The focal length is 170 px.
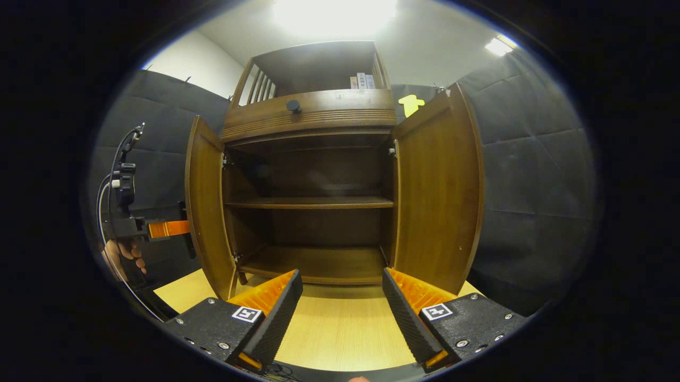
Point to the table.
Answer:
[340, 329]

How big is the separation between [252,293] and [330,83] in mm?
925

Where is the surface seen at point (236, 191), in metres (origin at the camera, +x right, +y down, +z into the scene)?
(-0.382, -0.014, 0.541)

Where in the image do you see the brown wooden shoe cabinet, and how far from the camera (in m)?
(311, 114), 0.418 m

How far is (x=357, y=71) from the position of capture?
62.0 centimetres

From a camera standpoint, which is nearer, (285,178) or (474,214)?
(474,214)

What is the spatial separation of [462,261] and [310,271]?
51.2 centimetres

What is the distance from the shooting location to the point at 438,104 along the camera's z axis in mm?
200

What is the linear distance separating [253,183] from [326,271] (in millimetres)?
504

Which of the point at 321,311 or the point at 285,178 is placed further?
the point at 285,178

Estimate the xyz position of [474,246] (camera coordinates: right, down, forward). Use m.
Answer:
(0.166, 0.073, 0.155)

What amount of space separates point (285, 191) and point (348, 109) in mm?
565

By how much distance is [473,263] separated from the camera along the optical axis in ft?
1.989

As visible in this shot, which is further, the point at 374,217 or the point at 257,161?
the point at 374,217

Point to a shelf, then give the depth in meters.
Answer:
[311,203], 0.456 meters

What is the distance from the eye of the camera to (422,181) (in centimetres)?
30.2

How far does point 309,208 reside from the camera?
1.446 feet

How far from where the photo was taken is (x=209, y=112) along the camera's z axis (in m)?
0.820

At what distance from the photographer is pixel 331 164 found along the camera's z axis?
31.41 inches

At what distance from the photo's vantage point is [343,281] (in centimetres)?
48.3
